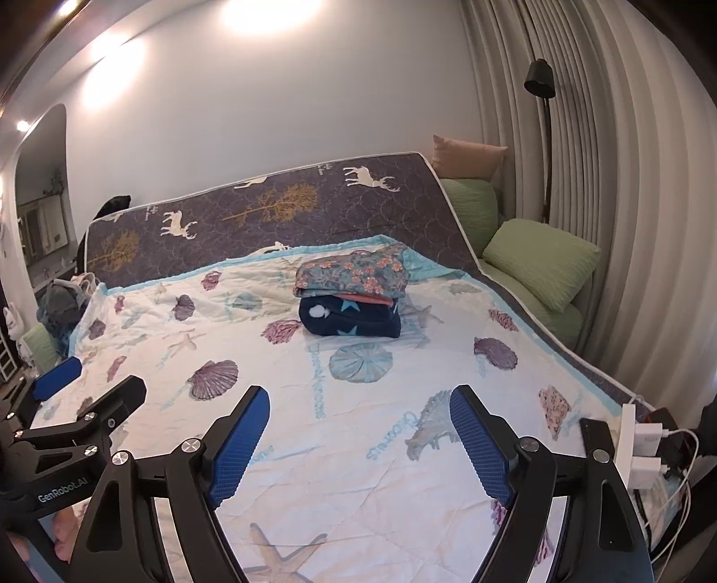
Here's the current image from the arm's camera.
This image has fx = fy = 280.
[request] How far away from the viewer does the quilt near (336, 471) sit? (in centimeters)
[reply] Its depth is about 27.6cm.
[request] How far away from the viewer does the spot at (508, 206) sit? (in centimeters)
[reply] Its depth is about 124.1cm.
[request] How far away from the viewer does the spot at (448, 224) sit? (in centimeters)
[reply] Its depth is about 109.0cm.
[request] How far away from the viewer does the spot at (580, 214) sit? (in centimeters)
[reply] Its depth is about 78.0cm.
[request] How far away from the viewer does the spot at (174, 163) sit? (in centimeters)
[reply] Its depth is about 108.2cm.
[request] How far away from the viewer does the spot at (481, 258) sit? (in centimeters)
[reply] Its depth is about 121.5cm.
